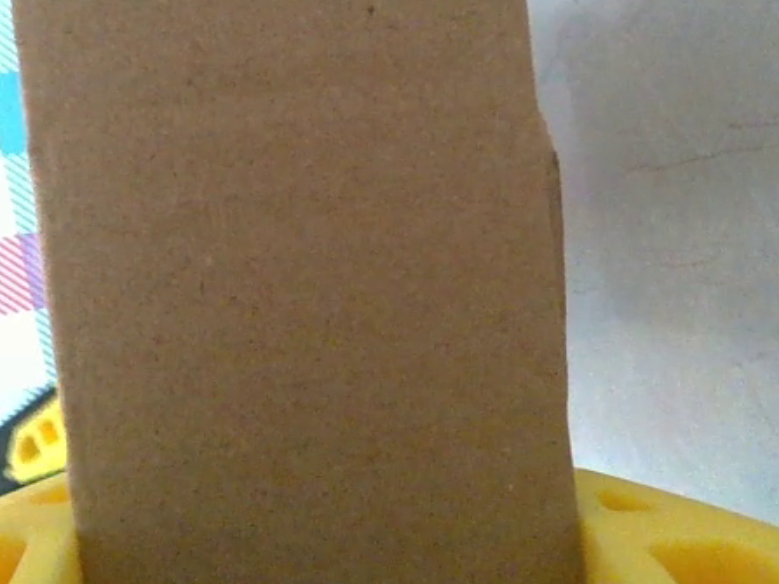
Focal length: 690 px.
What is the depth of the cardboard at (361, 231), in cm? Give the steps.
Real size ≈ 5.6 cm
Opposite edges: (47, 264), (558, 211)
Size in pixels = √((558 - 47)² + (264 - 211)²) = 514 px
Depth = focal length × real size / size in pixels = 690 × 5.6 / 514 = 7.5 cm
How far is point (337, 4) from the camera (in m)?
0.073
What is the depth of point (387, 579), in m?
0.075
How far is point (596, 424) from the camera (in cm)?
27.7
